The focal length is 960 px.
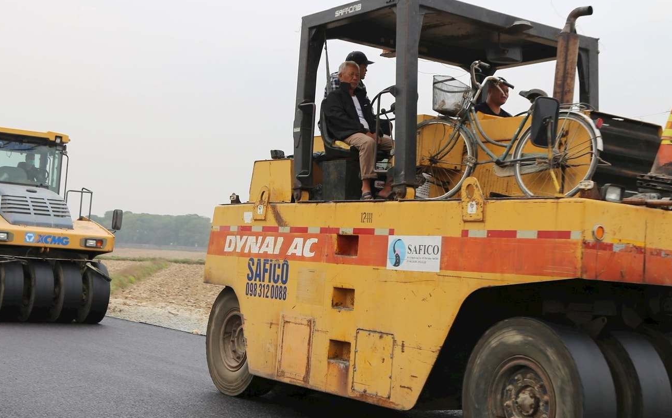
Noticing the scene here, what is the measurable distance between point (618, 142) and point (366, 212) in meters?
1.64

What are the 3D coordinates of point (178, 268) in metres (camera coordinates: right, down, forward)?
(-7.09, 2.68, 43.20)

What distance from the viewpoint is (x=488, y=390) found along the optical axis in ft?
16.6

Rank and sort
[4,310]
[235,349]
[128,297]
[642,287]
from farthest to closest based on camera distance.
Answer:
[128,297] → [4,310] → [235,349] → [642,287]

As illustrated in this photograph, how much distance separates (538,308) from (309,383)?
5.86 feet

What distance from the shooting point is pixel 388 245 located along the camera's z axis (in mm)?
5865

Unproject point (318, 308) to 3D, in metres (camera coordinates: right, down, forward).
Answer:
(-0.12, 0.67, 6.44)

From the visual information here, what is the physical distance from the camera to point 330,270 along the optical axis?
6.35 metres

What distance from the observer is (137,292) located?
82.6 ft

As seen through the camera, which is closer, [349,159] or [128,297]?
[349,159]

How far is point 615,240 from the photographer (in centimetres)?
455

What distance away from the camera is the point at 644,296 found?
16.7 ft

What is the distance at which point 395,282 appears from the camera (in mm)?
5743

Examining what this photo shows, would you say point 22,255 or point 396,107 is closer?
point 396,107

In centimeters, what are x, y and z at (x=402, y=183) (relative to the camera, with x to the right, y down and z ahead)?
(41, -16, 598)

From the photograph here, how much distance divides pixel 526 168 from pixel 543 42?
170 centimetres

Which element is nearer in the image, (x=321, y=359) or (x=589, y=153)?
(x=589, y=153)

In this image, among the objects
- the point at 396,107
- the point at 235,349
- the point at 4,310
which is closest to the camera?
the point at 396,107

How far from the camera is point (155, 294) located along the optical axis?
24261 millimetres

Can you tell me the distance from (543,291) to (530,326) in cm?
25

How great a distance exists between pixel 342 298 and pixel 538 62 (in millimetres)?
2629

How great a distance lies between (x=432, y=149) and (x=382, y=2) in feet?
3.42

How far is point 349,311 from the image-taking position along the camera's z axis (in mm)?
6132
